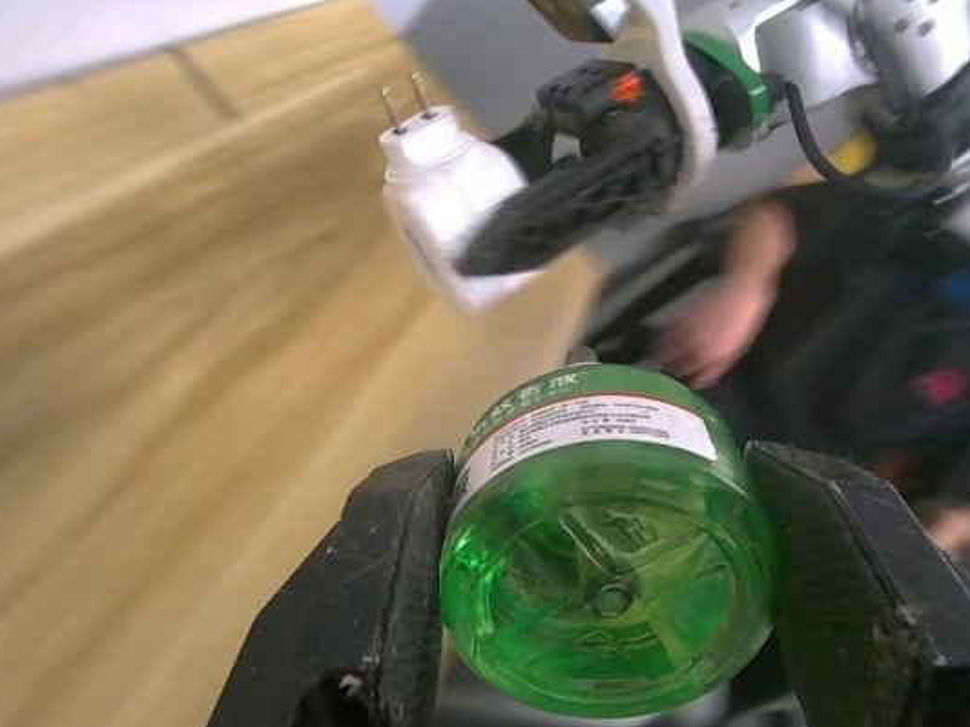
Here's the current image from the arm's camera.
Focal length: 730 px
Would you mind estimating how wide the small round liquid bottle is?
0.037 m.

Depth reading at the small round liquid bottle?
0.083 m.

